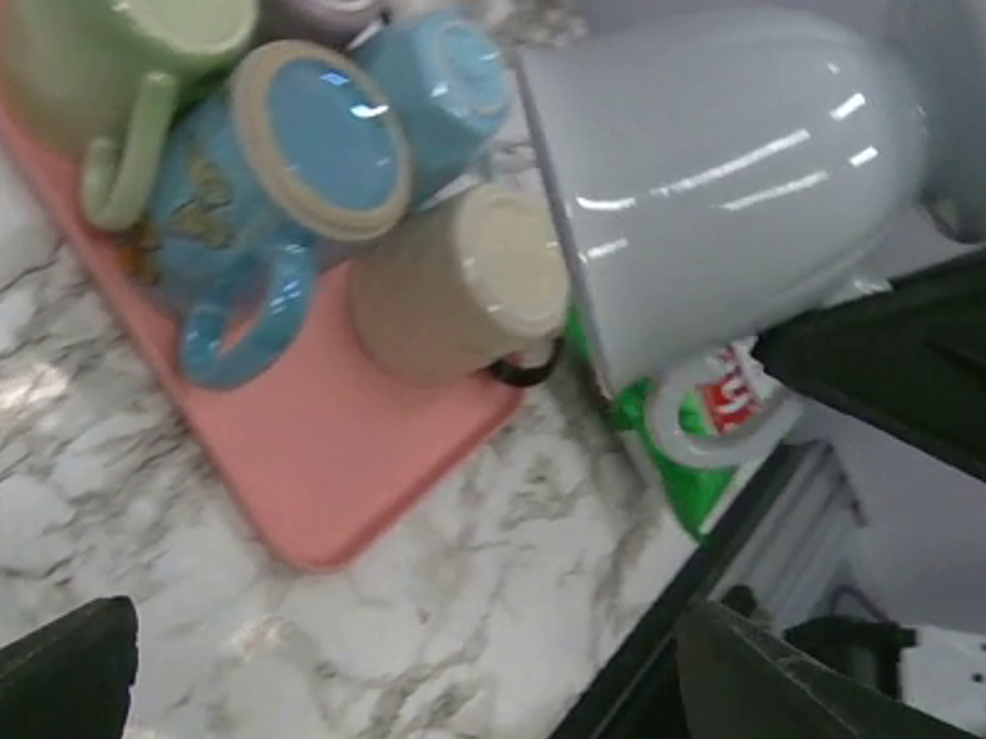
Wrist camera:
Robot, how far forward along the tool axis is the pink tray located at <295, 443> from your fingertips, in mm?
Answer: around 246 mm
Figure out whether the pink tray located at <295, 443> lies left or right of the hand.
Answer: left
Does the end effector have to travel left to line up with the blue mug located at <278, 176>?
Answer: yes
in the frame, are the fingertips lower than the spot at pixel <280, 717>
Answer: no
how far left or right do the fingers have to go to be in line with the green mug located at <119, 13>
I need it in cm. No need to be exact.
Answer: left by 11 cm
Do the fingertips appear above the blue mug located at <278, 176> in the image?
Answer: no
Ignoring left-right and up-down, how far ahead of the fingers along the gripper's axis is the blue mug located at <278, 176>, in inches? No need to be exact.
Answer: around 9 in
